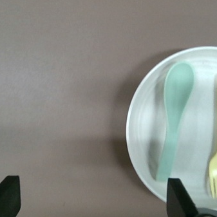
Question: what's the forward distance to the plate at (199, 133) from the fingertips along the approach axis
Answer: 0.161m

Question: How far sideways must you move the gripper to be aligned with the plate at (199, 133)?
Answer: right: 0.127m

